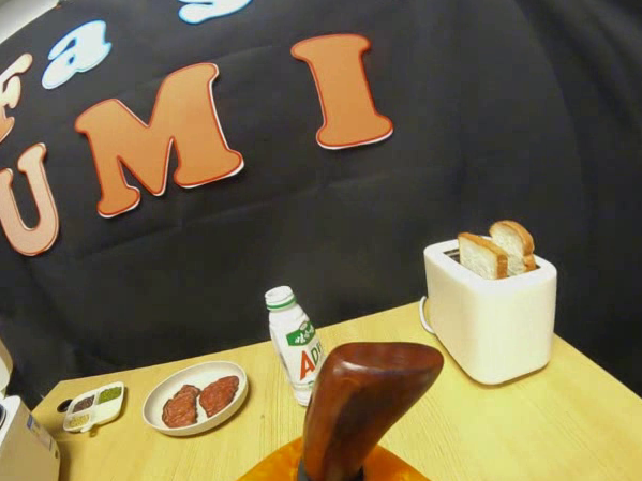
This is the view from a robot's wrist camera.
Question: What's the distance from my viewpoint to pixel (347, 89)? No need to be exact. Say it as you would aloud.
Answer: sixty-eight centimetres

Question: Let me know the depth of pixel (197, 336). No need to be exact. Say it as you would aloud.
Answer: seventy-nine centimetres

Question: Nearer to camera: pixel (465, 354), or pixel (368, 138)?
Answer: pixel (465, 354)

Question: Could you estimate how far pixel (468, 144) is from the camera? No need to be exact. Say it as you would aloud.
Answer: seventy centimetres

Question: quick q: pixel (170, 379) under 100 centimetres from the cam?
Answer: yes

Question: If you measured straight from pixel (170, 379) to pixel (465, 354) with a ruler, what would you get? No need to be exact. Say it as you would aloud.
Answer: fifty-three centimetres

Question: Pixel (385, 115) is how far from the camera? No need to be exact. Say it as you would aloud.
Answer: sixty-nine centimetres

